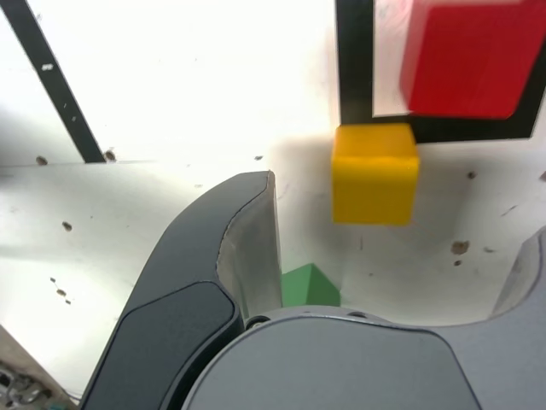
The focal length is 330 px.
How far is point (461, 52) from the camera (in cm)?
12.2
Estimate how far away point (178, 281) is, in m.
0.08
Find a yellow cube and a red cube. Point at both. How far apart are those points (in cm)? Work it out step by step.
Yellow cube: pixel (375, 170), depth: about 15.4 cm
Red cube: pixel (464, 60), depth: about 12.4 cm
Gap in the image plane: about 4.5 cm
Depth gap = 15.4 - 12.4 = 3.0 cm
Total distance = sqrt(gap in the image plane^2 + depth gap^2) = sqrt(4.5^2 + 3.0^2) = 5.4 cm
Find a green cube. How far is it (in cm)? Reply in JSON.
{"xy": [309, 286], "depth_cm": 24.2}
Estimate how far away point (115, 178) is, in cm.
25.2
